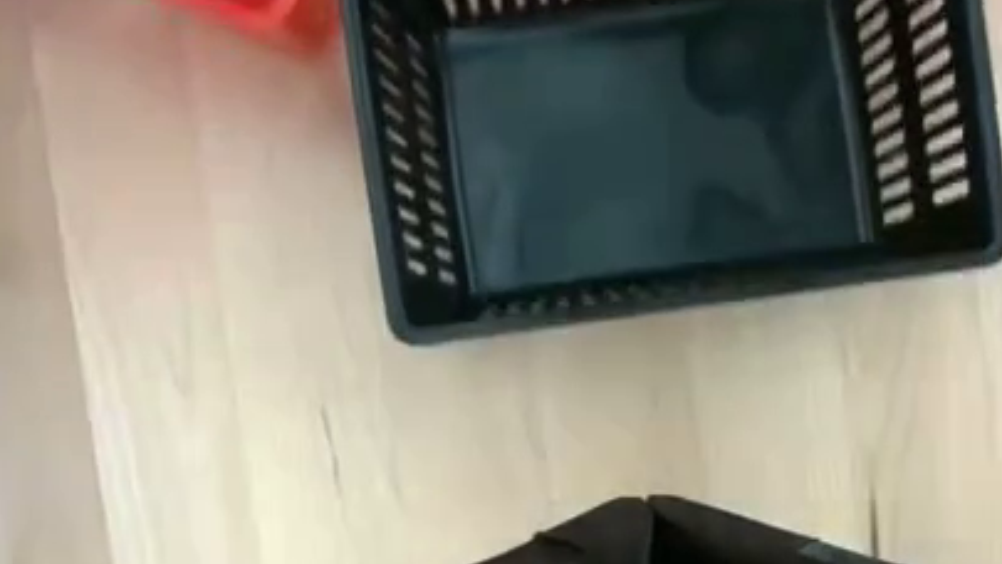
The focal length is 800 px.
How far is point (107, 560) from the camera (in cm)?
25.1
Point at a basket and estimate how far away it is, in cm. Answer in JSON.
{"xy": [671, 129], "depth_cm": 24.5}
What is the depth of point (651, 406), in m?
0.251
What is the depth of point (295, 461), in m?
0.251
